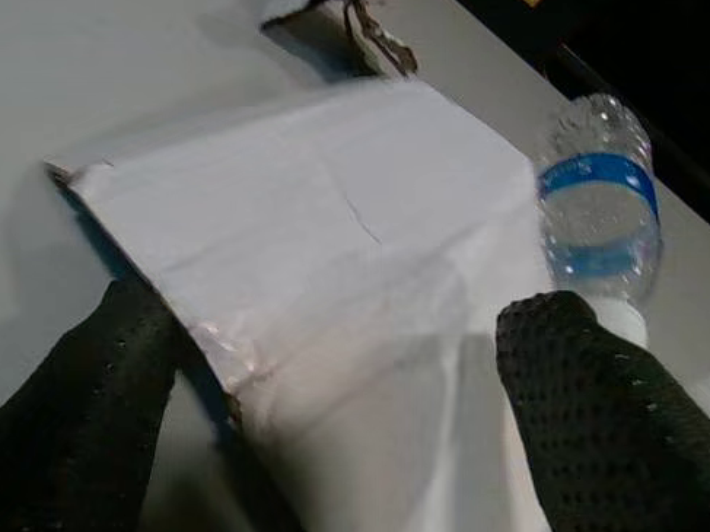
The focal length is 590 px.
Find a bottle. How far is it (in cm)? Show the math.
Location: (599, 212)
Edge pixels: (543, 227), (658, 216)
Size in pixels = √((658 − 543)² + (227 − 216)²) = 116 px
Physical size ≈ 4.4 cm
Distance from the camera = focal length × physical size / size in pixels = 590 × 4.4 / 116 = 22.4 cm
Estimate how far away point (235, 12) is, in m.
0.221
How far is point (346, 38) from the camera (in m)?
0.269
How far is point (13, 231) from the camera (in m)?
0.101
